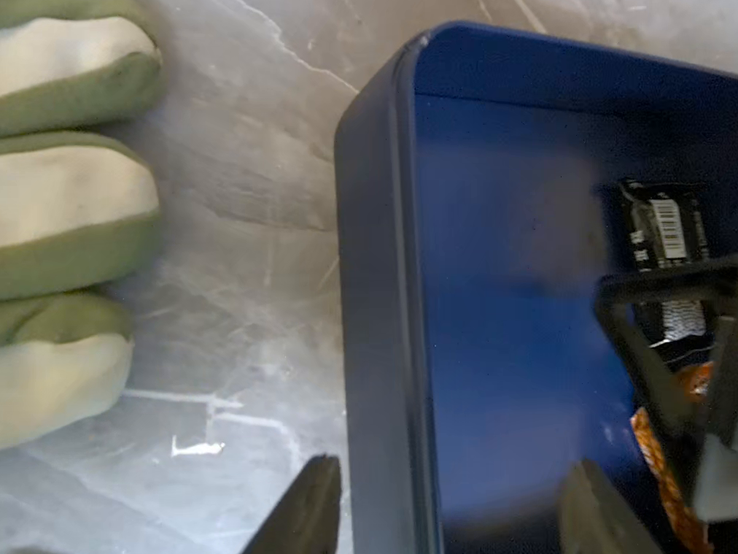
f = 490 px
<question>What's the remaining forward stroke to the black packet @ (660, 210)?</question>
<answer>143 mm</answer>
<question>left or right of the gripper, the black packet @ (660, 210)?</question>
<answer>right</answer>
